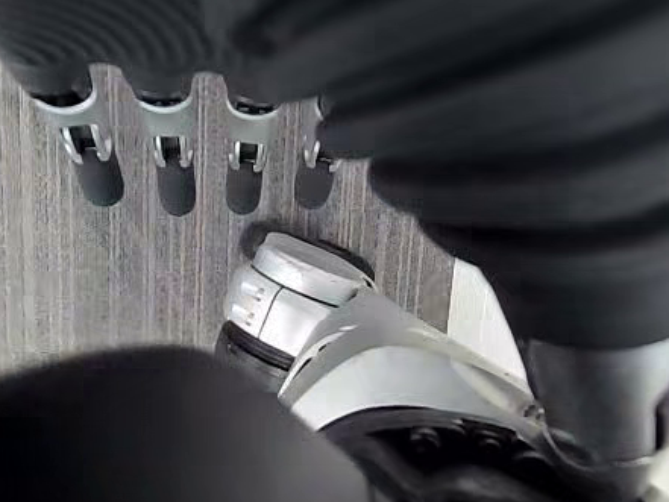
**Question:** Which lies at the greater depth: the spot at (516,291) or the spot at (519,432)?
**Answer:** The spot at (519,432).

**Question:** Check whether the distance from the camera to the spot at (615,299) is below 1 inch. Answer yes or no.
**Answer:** No.

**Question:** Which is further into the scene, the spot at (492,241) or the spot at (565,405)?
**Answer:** The spot at (565,405).

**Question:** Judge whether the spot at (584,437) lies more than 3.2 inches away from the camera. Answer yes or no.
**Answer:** Yes.

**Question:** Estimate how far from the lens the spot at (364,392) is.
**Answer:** 6.8 inches.

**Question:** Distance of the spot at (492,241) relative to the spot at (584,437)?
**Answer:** 2.3 inches.

